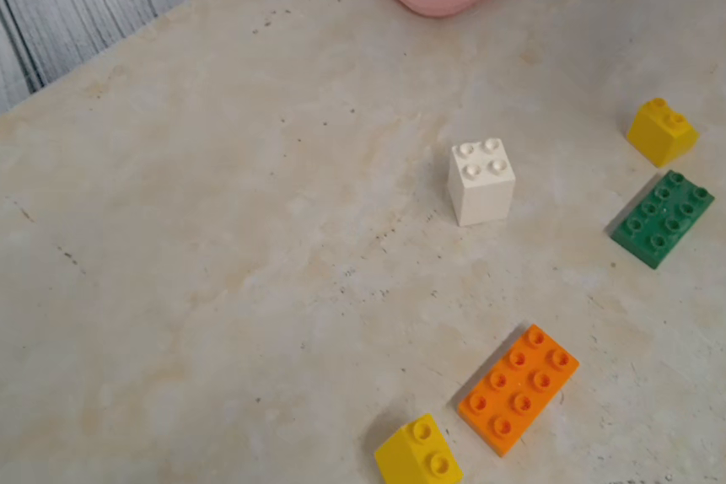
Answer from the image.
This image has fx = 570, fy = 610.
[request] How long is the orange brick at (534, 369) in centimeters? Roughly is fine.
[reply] 6
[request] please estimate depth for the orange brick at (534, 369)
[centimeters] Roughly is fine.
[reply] 30
